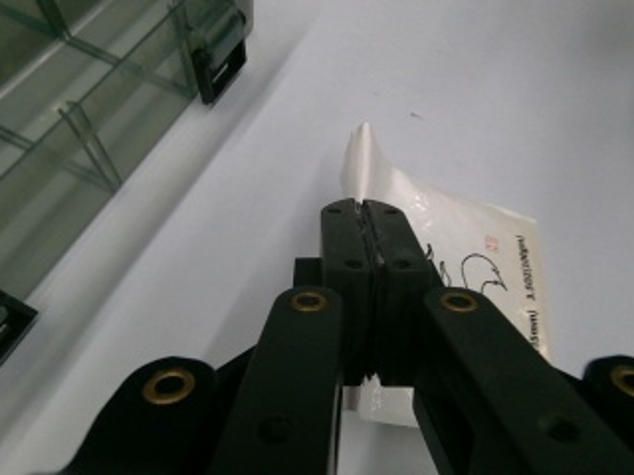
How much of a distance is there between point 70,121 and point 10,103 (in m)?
0.070

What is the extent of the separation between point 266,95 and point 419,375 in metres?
0.132

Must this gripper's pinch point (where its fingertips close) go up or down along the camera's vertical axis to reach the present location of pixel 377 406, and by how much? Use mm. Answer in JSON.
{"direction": "down", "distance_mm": 47}

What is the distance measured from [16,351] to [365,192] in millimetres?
111

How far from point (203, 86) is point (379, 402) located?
0.123 metres

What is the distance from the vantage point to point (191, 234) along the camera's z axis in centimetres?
14.7

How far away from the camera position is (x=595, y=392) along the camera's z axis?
0.186ft

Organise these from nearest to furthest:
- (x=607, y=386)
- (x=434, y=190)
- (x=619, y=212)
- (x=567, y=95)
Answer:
1. (x=607, y=386)
2. (x=434, y=190)
3. (x=619, y=212)
4. (x=567, y=95)

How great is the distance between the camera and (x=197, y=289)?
139 millimetres

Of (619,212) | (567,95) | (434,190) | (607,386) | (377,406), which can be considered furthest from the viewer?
(567,95)

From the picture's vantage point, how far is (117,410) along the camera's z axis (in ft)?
0.183

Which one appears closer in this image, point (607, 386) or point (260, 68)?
point (607, 386)

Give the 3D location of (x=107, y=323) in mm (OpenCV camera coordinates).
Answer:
(-63, 26, 132)

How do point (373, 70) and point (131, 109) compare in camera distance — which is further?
point (373, 70)

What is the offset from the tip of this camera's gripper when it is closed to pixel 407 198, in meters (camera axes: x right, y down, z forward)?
(0.015, -0.014, 0.025)

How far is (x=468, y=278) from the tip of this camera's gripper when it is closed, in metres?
0.037

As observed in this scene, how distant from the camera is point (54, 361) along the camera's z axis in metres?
0.126

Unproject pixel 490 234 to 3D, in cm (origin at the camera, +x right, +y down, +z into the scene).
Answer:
(5.8, -0.1, 14.1)

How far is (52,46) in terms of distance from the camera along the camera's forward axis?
6.83 inches

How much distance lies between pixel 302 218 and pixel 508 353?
100 millimetres

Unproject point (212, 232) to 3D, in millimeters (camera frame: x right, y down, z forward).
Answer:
(-35, -2, 147)

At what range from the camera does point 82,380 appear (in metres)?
0.124

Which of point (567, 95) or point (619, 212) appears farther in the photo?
point (567, 95)

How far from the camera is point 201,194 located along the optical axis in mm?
153

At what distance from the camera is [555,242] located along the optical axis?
0.520 feet

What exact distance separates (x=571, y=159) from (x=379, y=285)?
13.9 cm

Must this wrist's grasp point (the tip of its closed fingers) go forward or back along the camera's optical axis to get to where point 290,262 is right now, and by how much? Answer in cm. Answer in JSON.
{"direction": "forward", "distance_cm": 3.4}
